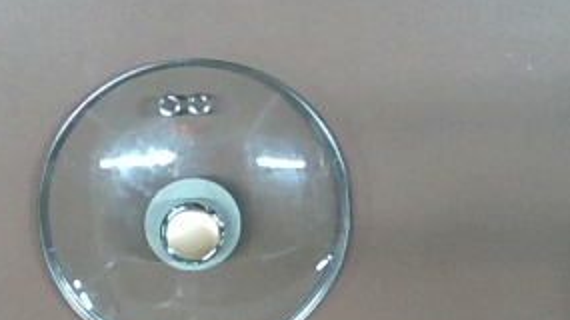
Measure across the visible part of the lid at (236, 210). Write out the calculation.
Real size ≈ 23.8 cm
Opposite edges: (41, 210), (349, 210)
Size in pixels = 349 − 41 = 308 px
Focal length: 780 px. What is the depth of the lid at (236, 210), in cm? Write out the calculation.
Distance = focal length × real size ÷ size in pixels = 780 × 23.8 ÷ 308 = 60.3 cm
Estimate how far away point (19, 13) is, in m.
0.57
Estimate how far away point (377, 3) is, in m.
0.56
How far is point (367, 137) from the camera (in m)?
0.59
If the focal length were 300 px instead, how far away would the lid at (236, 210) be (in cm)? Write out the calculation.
Distance = focal length × real size ÷ size in pixels = 300 × 23.8 ÷ 308 = 23.2 cm
